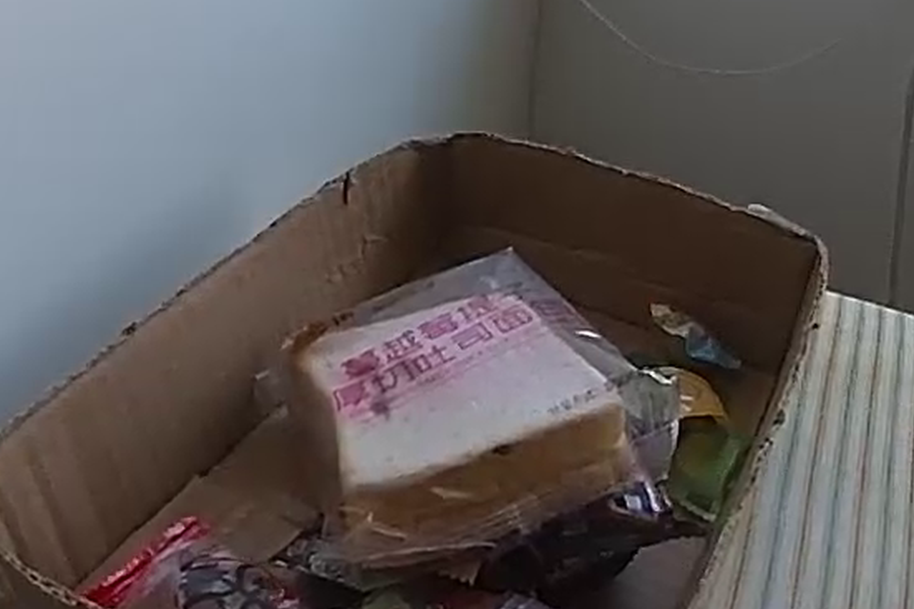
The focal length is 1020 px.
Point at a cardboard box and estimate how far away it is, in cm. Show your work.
Position in the image: (161, 404)
Edge pixels: (167, 304), (689, 604)
Size in pixels = √((689 - 167)² + (604 - 304)²) = 602 px
Actual size ≈ 18.0 cm
Distance from the camera = focal length · actual size / size in pixels = 1020 · 18.0 / 602 = 30.5 cm
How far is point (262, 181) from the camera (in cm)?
44.1
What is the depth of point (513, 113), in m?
0.760
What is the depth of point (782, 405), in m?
0.273
